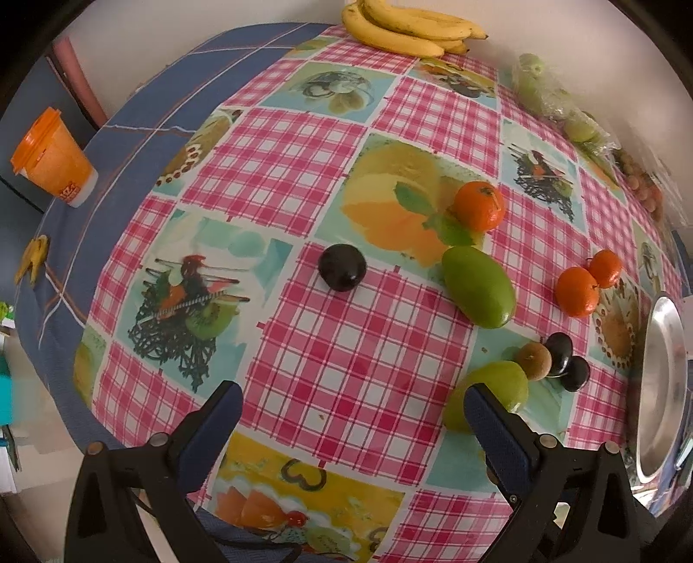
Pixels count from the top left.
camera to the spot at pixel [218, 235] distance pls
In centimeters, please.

16.5 cm

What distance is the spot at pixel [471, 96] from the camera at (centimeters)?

21.9 cm

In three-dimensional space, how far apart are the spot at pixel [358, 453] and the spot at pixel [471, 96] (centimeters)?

36.9 cm

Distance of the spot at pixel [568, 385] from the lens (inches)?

5.6 in

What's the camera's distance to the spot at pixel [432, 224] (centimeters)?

17.4 cm

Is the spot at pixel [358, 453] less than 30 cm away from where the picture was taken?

Yes

